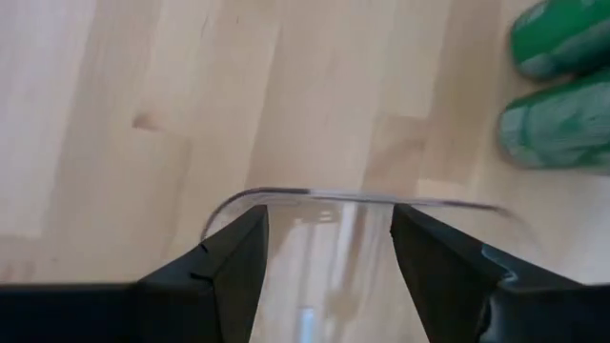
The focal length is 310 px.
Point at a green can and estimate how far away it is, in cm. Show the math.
Pixel: (554, 128)
Opposite edges: (554, 89), (554, 168)
Size in pixels = 168 - 89 = 79 px
Actual size ~ 5.8 cm
Distance = focal length * actual size / size in pixels = 310 * 5.8 / 79 = 22.8 cm
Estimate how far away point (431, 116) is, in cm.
26.7
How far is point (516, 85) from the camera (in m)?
0.274
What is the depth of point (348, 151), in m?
0.259
